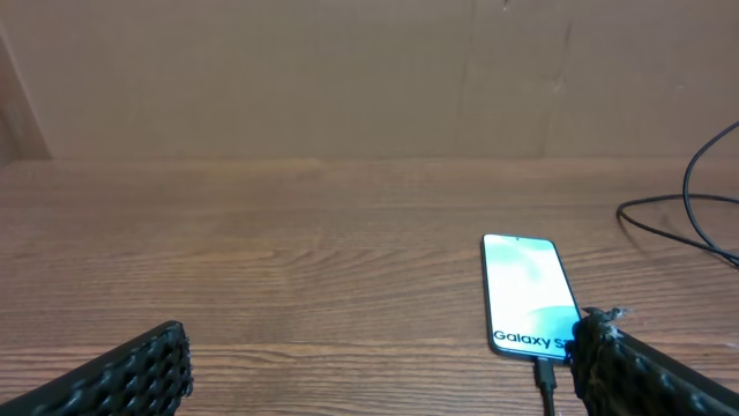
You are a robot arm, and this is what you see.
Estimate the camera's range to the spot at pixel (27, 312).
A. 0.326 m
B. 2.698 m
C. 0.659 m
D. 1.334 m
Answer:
A. 0.326 m
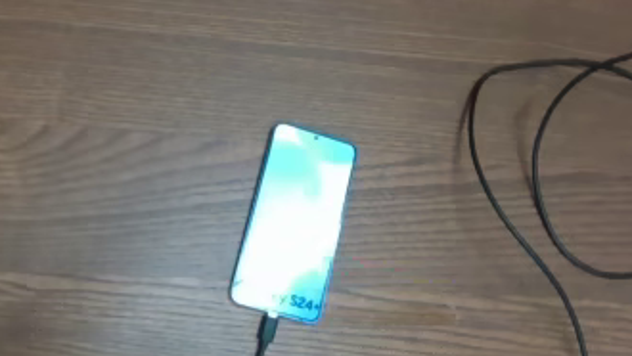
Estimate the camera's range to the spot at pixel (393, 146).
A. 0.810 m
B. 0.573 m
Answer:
B. 0.573 m
